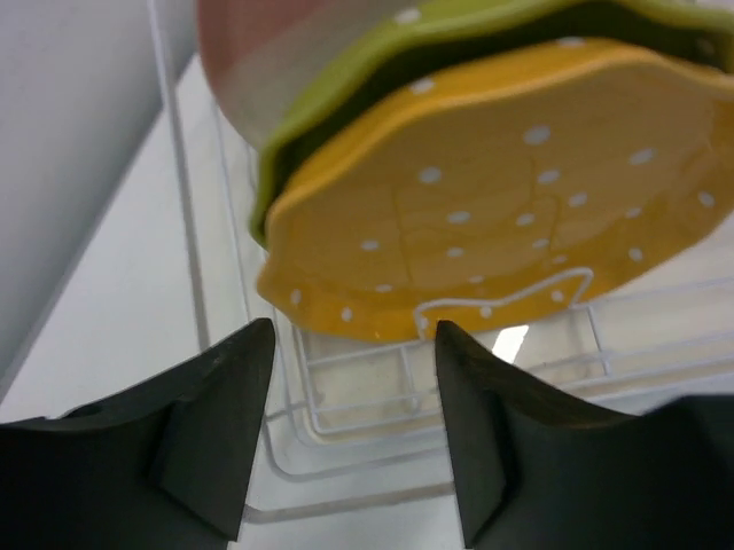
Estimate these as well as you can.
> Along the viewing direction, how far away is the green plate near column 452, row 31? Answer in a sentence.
The camera sees the green plate at a depth of 10.6 cm.
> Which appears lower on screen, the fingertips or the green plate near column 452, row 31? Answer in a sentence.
In the picture, the fingertips appear lower than the green plate near column 452, row 31.
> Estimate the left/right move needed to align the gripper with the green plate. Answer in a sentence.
I need to move sideways to line up with the green plate, and the move is 2.6 cm to the right.
